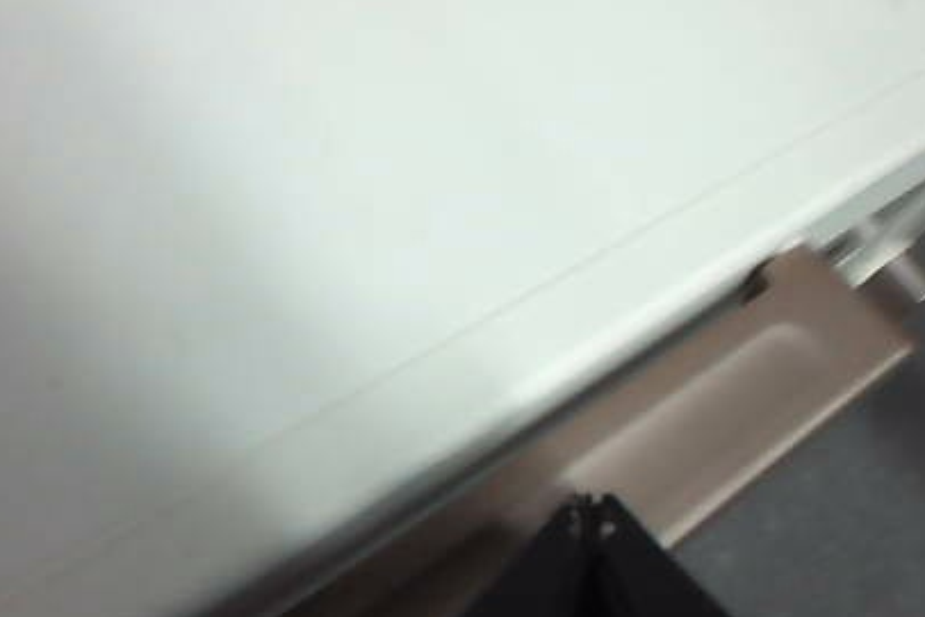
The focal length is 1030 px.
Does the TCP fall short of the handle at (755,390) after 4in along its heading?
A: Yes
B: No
B
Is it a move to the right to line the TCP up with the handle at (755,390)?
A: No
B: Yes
B
